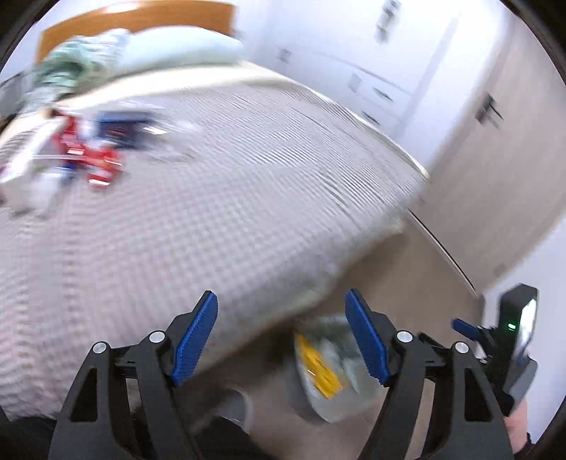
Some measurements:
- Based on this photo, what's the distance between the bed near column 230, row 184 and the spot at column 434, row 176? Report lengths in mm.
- 1285 mm
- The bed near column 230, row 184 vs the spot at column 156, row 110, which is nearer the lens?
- the bed near column 230, row 184
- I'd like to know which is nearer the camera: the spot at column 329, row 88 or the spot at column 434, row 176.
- the spot at column 434, row 176
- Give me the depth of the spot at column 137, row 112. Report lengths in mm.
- 298 mm
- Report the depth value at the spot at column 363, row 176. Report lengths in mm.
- 460 mm
